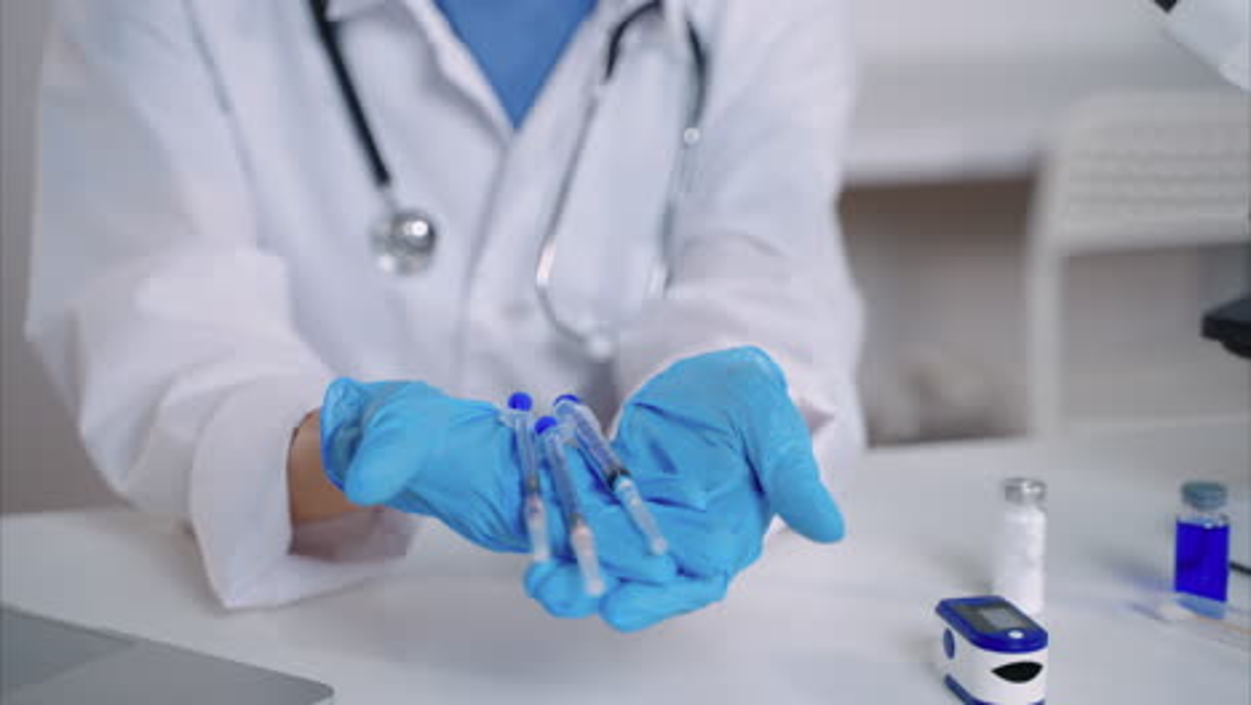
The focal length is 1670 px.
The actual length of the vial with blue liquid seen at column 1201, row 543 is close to 0.060 m.
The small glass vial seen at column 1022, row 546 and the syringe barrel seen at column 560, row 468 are 0.255 m apart.
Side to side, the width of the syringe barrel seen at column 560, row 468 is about 0.008 m.
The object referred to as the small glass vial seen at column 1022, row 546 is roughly 0.067 m long.
